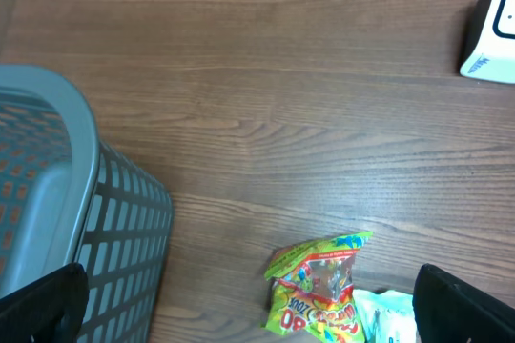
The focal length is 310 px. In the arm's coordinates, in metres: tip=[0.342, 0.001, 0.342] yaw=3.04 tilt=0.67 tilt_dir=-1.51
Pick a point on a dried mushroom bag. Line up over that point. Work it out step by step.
Dried mushroom bag: pixel (309, 268)
Where the gripper would land: (275, 247)
Error right in the picture ≈ 0.043 m
Error up in the picture ≈ -0.023 m
Picture right, in the arm's axes = (cos(yaw), sin(yaw)) = (cos(3.04), sin(3.04)) = (-0.995, 0.101)
Picture up, in the arm's axes = (-sin(yaw), cos(yaw)) = (-0.101, -0.995)
Move = error right · picture right + error up · picture up = 0.043 · (-0.995, 0.101) + (-0.023) · (-0.101, -0.995) = (-0.040, 0.027) m
New position = tip + move = (0.342, 0.001) + (-0.040, 0.027) = (0.302, 0.028) m
Length of the move = √((-0.040)² + 0.027²) = 0.048 m
Already lined up (within 0.02 m)? 0.048 ≥ 0.02, so no
